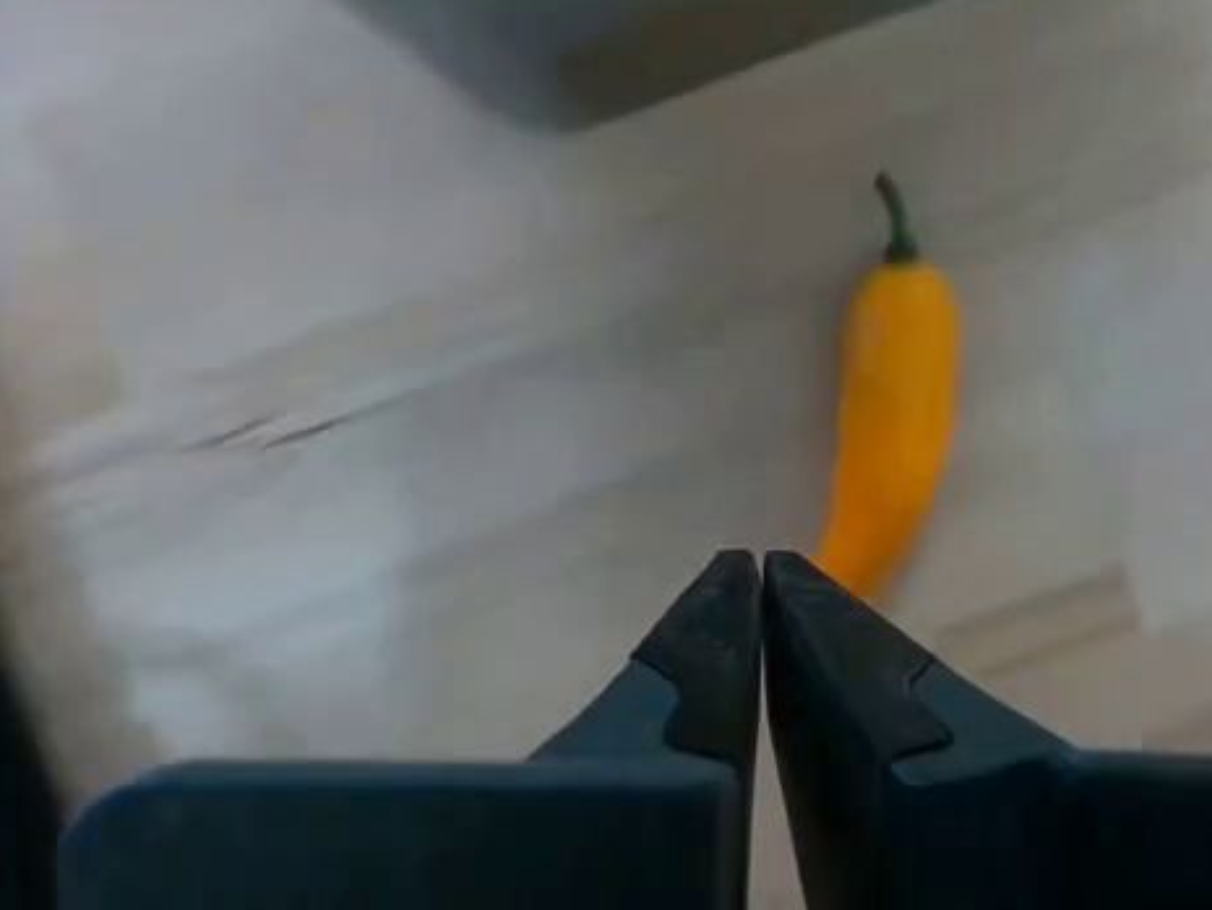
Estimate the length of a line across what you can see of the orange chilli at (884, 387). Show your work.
True size ~ 1.7 cm
Opposite edges: (840, 382), (956, 396)
Apparent size = sqrt((956 - 840)**2 + (396 - 382)**2) = 117 px
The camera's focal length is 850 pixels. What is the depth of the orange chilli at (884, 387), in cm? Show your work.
Depth = focal length * true size / apparent size = 850 * 1.7 / 117 = 12.4 cm
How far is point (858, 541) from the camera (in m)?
0.13
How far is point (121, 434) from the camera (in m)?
0.14
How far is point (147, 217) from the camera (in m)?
0.14
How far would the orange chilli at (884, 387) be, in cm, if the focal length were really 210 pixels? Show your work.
Depth = focal length * true size / apparent size = 210 * 1.7 / 117 = 3.1 cm
